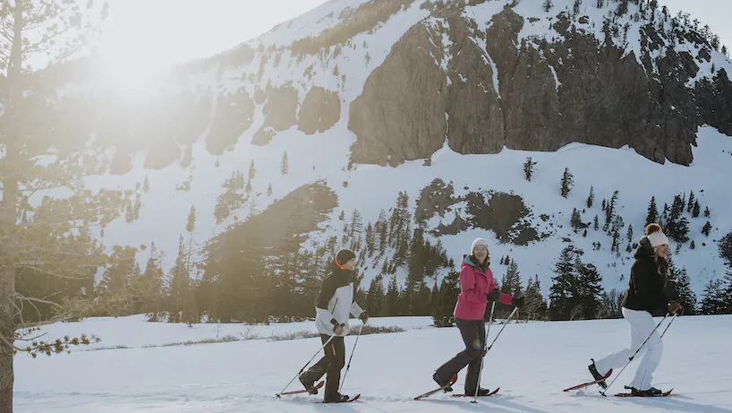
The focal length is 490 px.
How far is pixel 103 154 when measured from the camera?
7577 millimetres

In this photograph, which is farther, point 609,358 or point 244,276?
point 244,276

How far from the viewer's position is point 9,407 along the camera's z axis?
6524 mm

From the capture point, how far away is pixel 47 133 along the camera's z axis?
22.1ft

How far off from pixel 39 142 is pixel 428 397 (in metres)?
6.77

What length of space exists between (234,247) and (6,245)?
35.9m

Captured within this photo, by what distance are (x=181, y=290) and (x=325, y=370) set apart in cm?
3963

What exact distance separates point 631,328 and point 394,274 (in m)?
70.6

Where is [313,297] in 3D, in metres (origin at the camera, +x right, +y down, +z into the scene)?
(-4.83, 8.40, 45.44)

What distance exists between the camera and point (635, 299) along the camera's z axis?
22.9 feet

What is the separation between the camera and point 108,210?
6.95 m

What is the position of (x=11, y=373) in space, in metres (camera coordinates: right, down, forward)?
(-4.83, 2.27, 6.66)

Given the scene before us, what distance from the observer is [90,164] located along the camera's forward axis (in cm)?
709

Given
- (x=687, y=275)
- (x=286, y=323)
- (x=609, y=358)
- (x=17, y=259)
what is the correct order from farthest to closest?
(x=687, y=275) > (x=286, y=323) > (x=609, y=358) > (x=17, y=259)

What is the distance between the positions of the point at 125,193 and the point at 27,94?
6.26 feet

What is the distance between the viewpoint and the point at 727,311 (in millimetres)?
31158

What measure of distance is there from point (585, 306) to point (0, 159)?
42.2 meters

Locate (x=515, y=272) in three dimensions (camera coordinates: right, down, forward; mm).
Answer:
(20813, 9204, 69190)

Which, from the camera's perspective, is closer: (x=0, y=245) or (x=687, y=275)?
(x=0, y=245)

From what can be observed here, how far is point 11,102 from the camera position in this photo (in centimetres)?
667

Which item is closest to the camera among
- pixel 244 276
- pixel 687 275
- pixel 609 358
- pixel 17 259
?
pixel 17 259

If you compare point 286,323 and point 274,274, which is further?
point 274,274

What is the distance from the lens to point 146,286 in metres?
6.88
